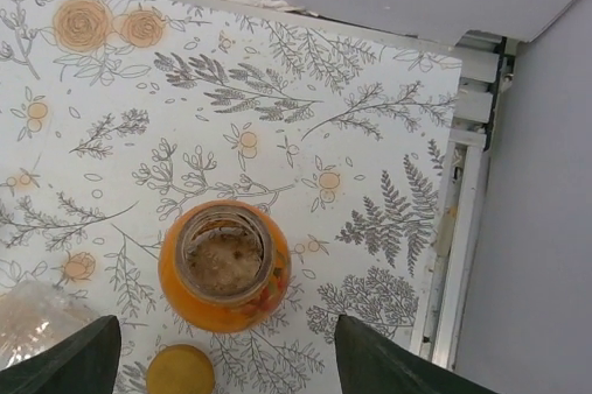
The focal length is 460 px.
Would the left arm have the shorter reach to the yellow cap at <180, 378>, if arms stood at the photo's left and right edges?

Yes

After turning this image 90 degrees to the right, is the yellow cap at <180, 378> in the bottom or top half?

Top

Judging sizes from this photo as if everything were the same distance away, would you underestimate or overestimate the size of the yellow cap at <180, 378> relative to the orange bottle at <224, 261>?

Underestimate

